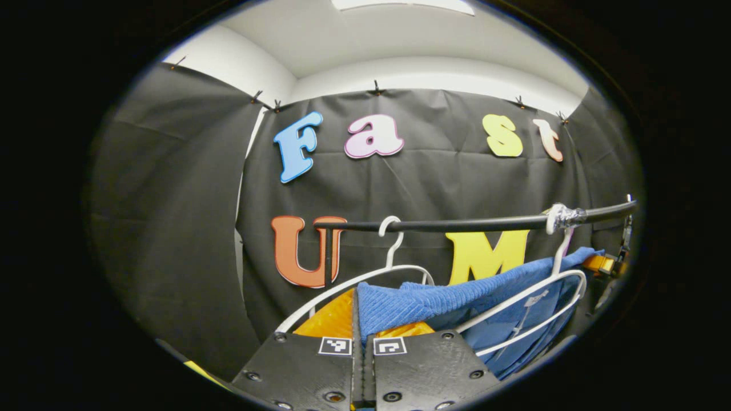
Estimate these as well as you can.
The blue cloth near (422, 302) lies at a distance from the black rail near (457, 224) of about 11.9 cm.
The straight-line distance between the point at (346, 148) and the point at (416, 213) is 35.9 cm.
Measured point to point, the point at (217, 150) and the point at (440, 333) are 84.2 cm apart.
